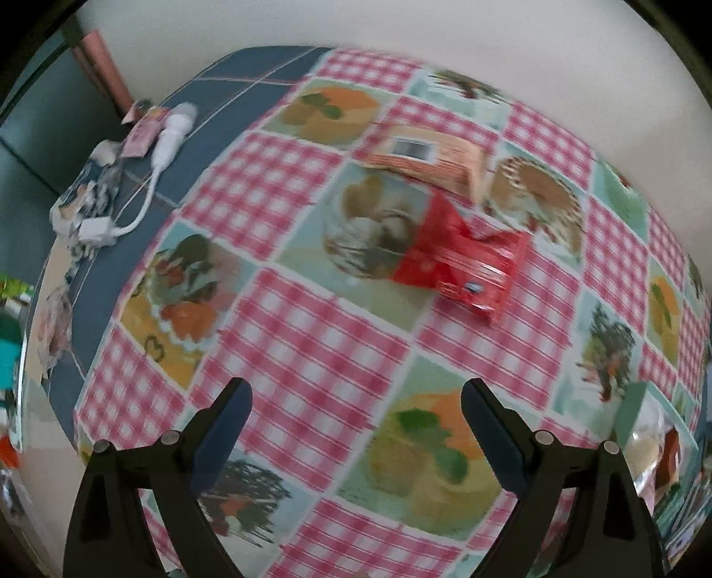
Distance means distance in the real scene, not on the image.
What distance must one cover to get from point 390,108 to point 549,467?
321 mm

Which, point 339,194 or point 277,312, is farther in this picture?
point 339,194

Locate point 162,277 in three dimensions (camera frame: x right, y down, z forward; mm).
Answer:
(-173, -25, 201)

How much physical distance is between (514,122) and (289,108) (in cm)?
26.3

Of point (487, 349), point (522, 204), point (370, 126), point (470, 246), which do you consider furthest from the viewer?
point (370, 126)

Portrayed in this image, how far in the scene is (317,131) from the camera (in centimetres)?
23.7

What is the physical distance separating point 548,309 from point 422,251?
0.12 m

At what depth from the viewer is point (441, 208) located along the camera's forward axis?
0.542 ft

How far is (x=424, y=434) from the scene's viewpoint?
16.3 centimetres

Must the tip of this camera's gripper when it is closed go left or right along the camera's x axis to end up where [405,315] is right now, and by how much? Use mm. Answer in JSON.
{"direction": "right", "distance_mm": 35}

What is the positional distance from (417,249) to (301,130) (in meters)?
0.19

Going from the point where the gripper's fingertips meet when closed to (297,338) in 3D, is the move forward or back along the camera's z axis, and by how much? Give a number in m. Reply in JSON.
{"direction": "forward", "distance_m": 0.052}

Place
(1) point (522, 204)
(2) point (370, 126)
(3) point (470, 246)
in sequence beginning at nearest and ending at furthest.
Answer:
(3) point (470, 246)
(1) point (522, 204)
(2) point (370, 126)

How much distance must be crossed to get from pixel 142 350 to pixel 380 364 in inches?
7.96

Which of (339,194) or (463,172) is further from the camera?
(339,194)

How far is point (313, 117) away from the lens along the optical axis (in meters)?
0.24

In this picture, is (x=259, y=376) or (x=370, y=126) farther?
(x=370, y=126)

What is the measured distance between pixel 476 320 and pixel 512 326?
0.03 meters

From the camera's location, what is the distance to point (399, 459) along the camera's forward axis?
159mm

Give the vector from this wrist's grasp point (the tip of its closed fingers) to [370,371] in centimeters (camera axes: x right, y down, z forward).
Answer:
(1.0, 0.9, 4.5)

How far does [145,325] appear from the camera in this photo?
18.9 centimetres

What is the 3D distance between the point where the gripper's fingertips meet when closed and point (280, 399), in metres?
0.07

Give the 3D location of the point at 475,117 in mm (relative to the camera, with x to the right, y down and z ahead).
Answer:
(134, -209, 229)

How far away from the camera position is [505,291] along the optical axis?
161 millimetres

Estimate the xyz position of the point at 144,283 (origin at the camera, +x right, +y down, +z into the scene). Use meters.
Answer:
(-0.197, -0.021, 0.200)

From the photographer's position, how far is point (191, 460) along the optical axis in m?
0.06

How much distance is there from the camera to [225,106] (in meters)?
0.27
